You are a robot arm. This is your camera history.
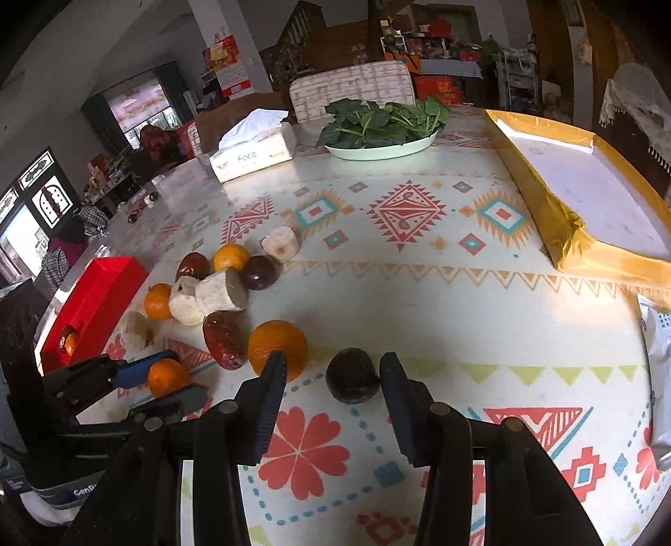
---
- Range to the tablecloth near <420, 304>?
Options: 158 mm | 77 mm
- 158 mm
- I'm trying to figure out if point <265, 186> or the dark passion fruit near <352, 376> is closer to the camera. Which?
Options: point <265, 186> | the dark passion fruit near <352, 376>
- the dark passion fruit near <352, 376>
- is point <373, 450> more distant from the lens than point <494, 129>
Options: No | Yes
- No
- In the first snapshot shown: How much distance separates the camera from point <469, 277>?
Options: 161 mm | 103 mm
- 161 mm
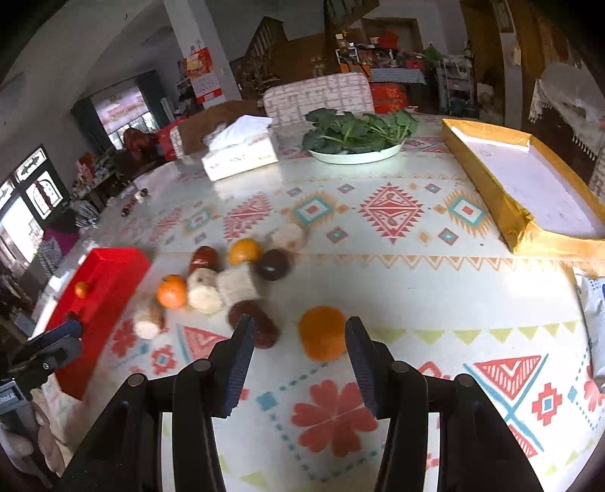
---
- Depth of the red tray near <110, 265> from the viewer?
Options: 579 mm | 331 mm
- 331 mm
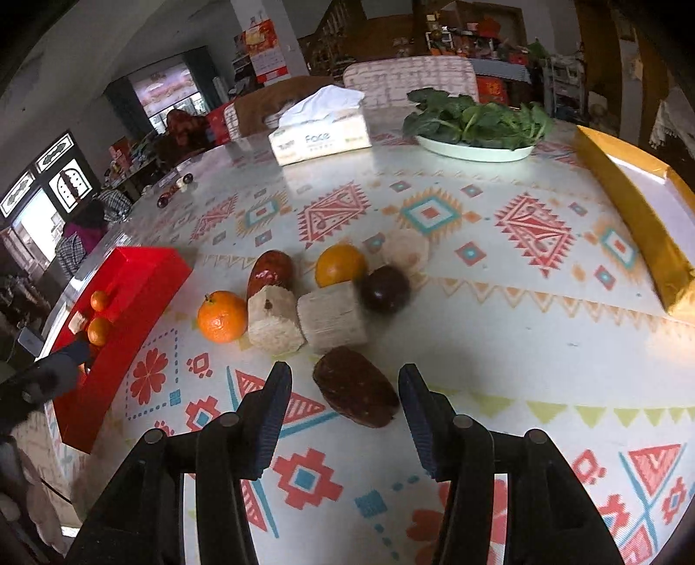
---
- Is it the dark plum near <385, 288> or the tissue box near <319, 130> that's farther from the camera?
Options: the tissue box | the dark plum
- the tissue box
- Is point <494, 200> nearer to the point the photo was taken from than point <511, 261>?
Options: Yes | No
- No
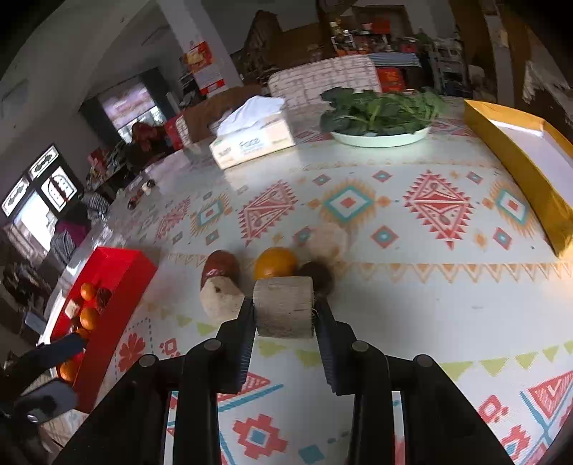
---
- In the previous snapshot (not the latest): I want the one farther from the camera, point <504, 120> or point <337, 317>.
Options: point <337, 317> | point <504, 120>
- point <504, 120>
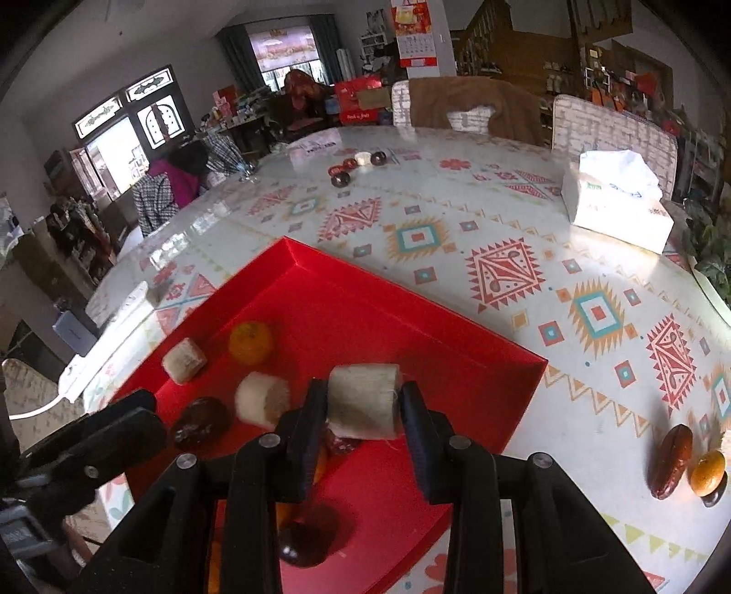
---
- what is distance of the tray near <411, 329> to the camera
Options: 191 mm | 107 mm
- 191 mm
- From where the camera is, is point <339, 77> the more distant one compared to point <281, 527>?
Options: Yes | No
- Yes
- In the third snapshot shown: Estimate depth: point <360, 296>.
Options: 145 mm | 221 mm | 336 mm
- 145 mm
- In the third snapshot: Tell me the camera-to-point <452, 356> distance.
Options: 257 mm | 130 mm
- 130 mm
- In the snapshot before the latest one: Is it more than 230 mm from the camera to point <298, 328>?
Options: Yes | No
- No
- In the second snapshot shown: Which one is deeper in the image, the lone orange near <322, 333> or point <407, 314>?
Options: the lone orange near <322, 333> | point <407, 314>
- point <407, 314>
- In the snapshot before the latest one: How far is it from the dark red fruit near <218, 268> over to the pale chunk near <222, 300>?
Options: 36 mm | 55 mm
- 36 mm
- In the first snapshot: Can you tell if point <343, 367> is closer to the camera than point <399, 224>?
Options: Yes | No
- Yes
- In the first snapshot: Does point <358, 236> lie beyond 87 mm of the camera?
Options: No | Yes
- Yes
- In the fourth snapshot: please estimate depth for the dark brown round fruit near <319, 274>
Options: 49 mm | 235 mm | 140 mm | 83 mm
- 140 mm
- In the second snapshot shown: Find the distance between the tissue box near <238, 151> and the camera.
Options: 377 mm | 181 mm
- 377 mm
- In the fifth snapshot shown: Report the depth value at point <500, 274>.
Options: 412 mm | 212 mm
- 212 mm
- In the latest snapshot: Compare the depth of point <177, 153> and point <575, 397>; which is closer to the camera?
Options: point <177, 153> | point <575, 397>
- point <575, 397>
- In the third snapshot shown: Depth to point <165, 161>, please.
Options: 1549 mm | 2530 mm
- 2530 mm
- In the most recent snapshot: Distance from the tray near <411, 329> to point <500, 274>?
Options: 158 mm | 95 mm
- 95 mm
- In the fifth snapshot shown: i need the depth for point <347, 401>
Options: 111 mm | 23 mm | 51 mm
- 111 mm
